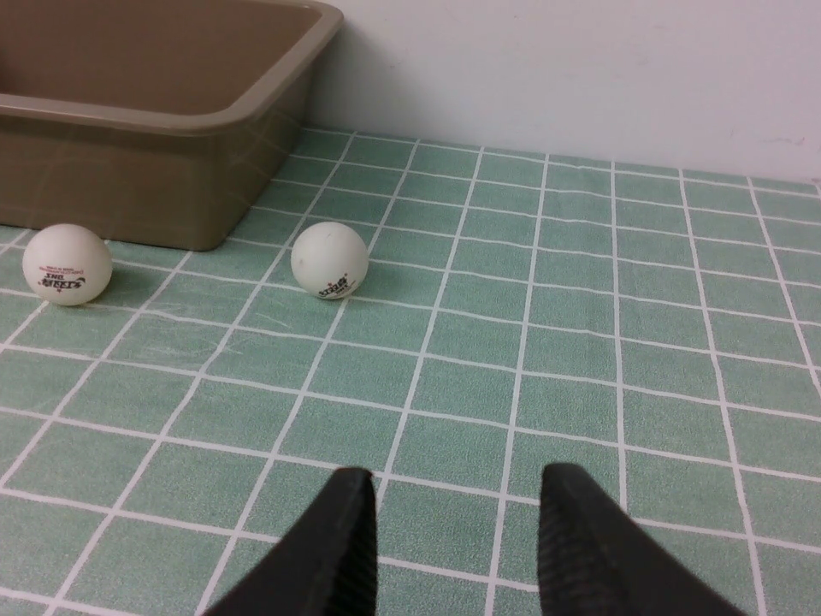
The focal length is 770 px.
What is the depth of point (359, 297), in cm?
41.7
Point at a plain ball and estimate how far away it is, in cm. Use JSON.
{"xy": [66, 255], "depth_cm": 37.3}
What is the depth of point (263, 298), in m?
0.411
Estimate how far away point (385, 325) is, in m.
0.398
